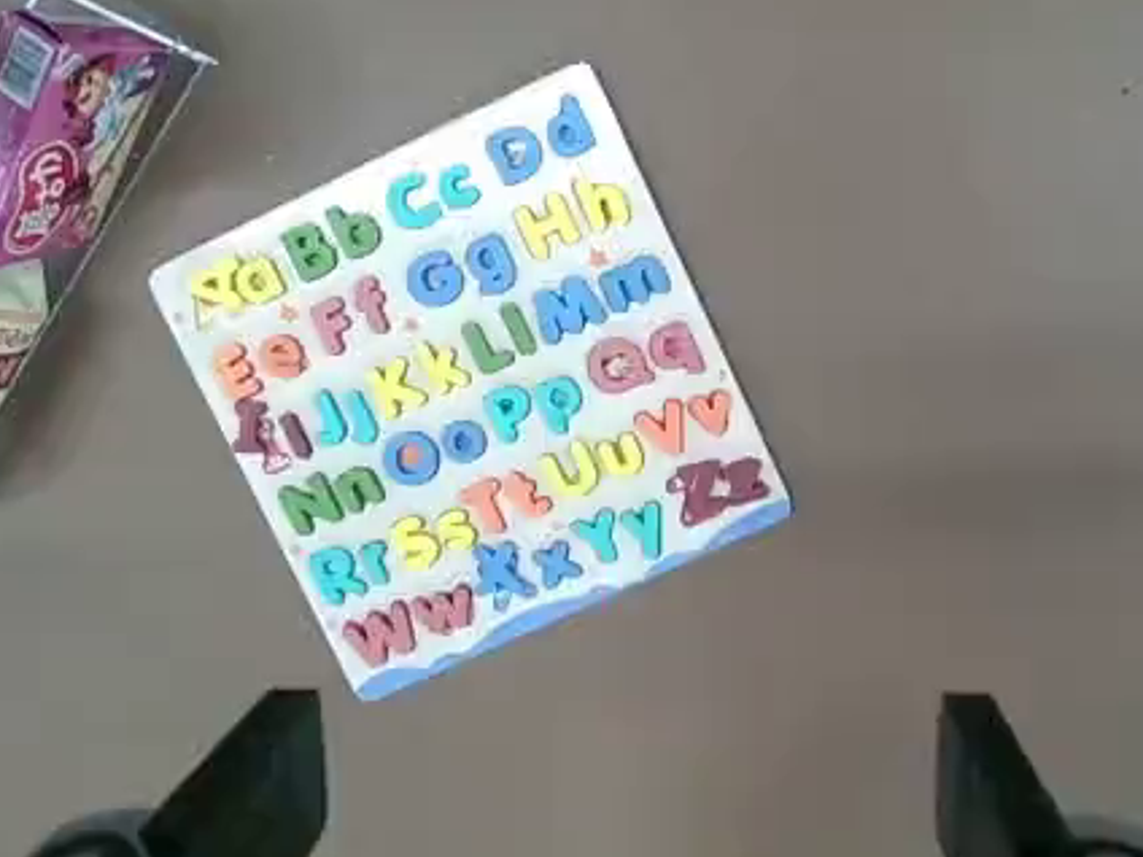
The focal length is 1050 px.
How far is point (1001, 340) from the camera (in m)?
0.637
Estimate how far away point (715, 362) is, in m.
0.635
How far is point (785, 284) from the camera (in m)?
0.633
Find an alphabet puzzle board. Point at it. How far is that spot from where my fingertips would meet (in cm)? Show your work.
Where the fingertips would meet: pixel (636, 710), depth ≈ 15.6 cm
Alphabet puzzle board: pixel (456, 357), depth ≈ 63.4 cm
Ahead = object depth − fingertip depth = 63.4 − 15.6 = 47.8 cm
Right of the fingertips ≈ -13.4 cm
Down from the fingertips ≈ -5.9 cm
Straight-line distance = √(ahead² + right² + down²) = √(47.8² + (-13.4)² + (-5.9)²) = 50.0 cm
